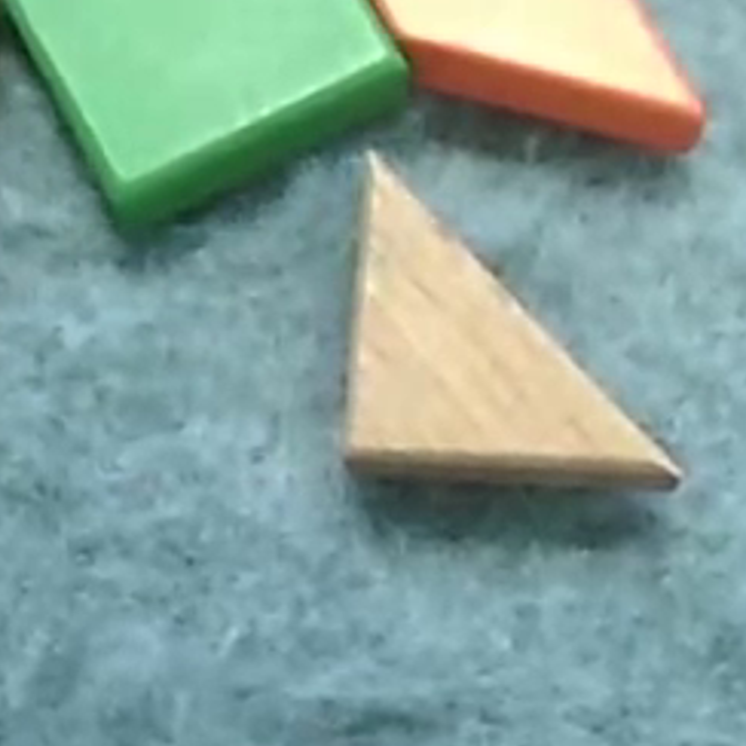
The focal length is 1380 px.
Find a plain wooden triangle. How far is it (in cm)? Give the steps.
Location: (460, 383)
Endpoints: (365, 473), (528, 316)
Size in pixels = √((528 - 365)² + (473 - 316)²) = 226 px
True size ≈ 2.4 cm
Distance from the camera = focal length × true size / size in pixels = 1380 × 2.4 / 226 = 14.7 cm
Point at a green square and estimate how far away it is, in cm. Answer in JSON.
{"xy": [203, 32], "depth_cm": 15.3}
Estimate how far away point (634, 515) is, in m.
0.150
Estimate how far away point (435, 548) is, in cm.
15.0
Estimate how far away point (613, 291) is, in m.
0.156
